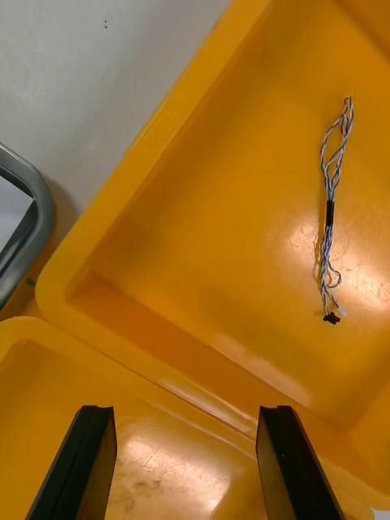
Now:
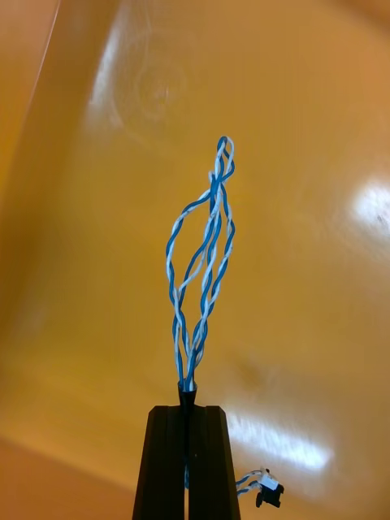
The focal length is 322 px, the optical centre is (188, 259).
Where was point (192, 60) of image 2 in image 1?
[321, 66]
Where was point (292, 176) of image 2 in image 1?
[355, 141]
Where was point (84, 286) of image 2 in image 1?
[226, 183]
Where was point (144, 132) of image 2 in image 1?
[287, 97]
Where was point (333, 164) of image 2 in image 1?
[375, 139]
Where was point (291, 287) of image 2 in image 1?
[342, 205]
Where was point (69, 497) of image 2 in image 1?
[178, 338]
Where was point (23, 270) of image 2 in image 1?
[189, 166]
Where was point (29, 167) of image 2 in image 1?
[216, 100]
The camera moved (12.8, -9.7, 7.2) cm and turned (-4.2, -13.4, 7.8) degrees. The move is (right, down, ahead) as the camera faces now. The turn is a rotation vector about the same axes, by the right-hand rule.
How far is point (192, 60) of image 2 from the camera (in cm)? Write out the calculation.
Same point in image 1: (321, 66)
Lens distortion: small
With the camera's turn undone = (321, 66) rotated by (4.2, 13.4, -7.8) degrees = (395, -22)
Shift in x = 395 - 192 = 203 px
Pixels from centre = 395 - 188 = 207 px
Depth = (focal length × move right - pixels from centre × move ahead) / shift = (322 × 12.8 - 207 × 7.2) / 203 = (4121.6 - 1490.4) / 203 = 2631.2 / 203 = 13.0 cm
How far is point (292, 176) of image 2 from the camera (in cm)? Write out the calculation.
Same point in image 1: (355, 141)
Lens distortion: small
With the camera's turn undone = (355, 141) rotated by (4.2, 13.4, -7.8) degrees = (450, 58)
Shift in x = 450 - 292 = 158 px
Pixels from centre = 450 - 188 = 262 px
Depth = (focal length × move right - pixels from centre × move ahead) / shift = (322 × 12.8 - 262 × 7.2) / 158 = (4121.6 - 1886.4) / 158 = 2235.2 / 158 = 14.1 cm
